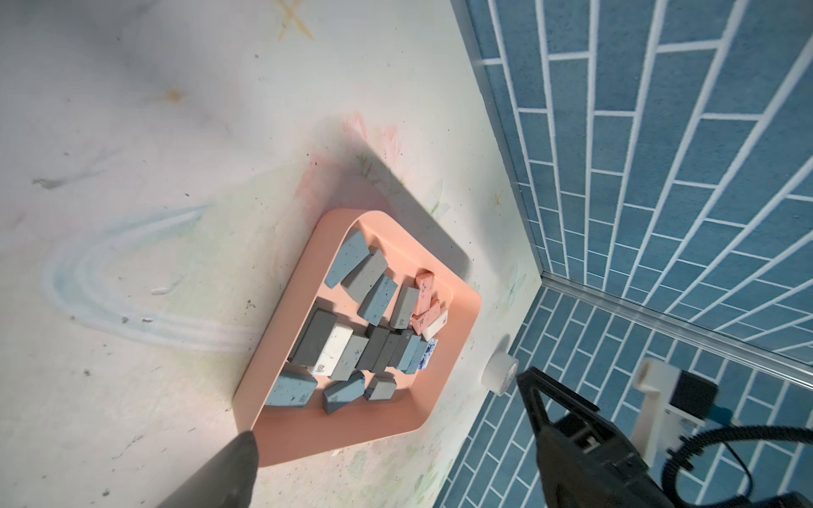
Along the gripper's pointing direction, the dark grey rectangular rubber eraser @ (323,321) lies ahead of the fingertips by five inches.
Distance from the claw tips to the shallow salmon-pink plastic storage box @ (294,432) is estimated at seven inches.
The left/right displacement of the dark grey rectangular rubber eraser @ (323,321) relative to the tool tip is two inches left.
